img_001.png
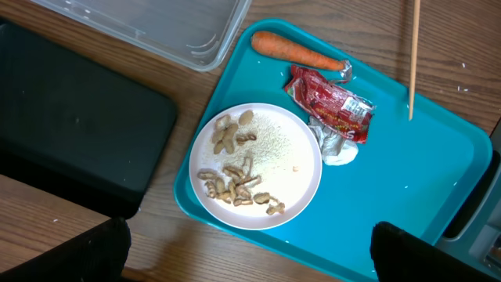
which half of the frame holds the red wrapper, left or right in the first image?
Right
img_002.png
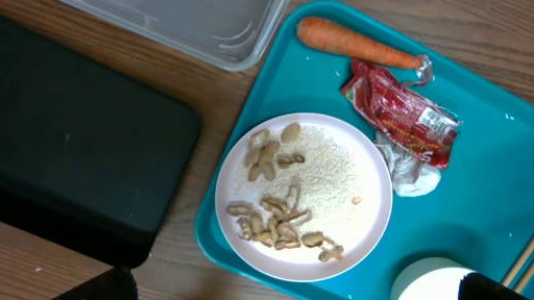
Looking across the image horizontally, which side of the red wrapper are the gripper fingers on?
Left
